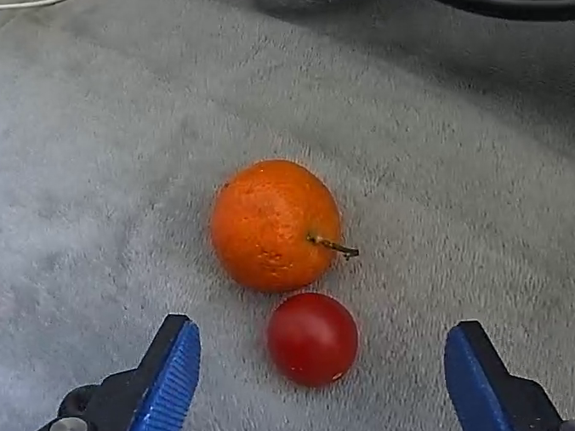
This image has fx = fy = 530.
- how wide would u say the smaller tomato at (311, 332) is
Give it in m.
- around 0.023 meters
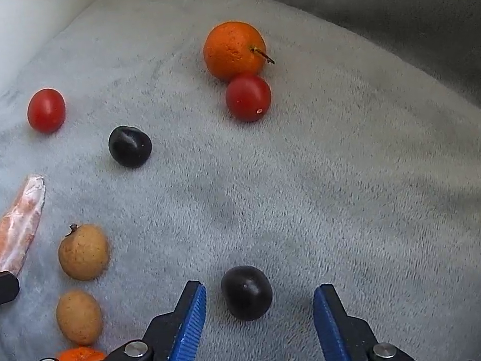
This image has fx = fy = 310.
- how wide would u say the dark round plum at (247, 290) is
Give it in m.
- around 0.019 meters
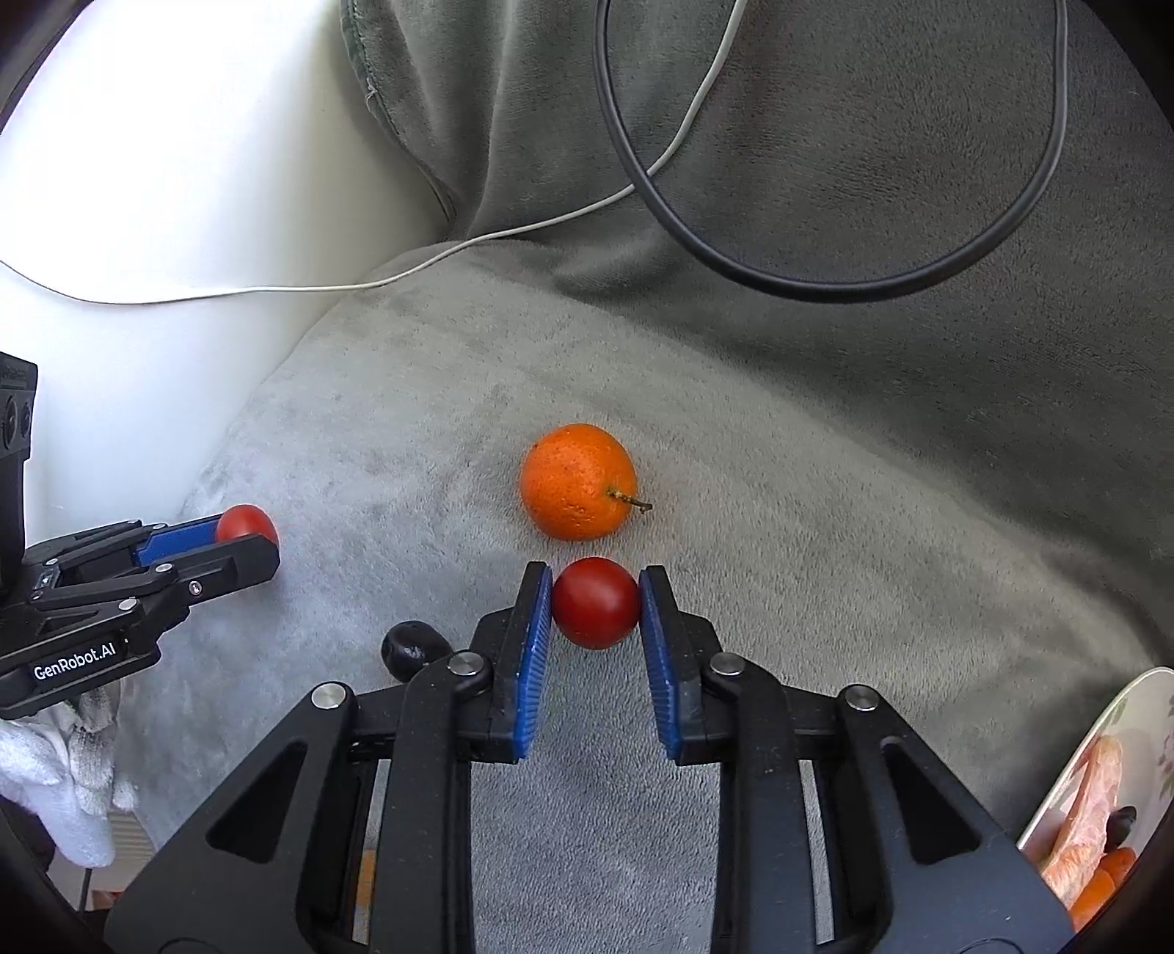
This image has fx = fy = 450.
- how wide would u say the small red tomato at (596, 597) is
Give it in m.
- around 0.023 meters
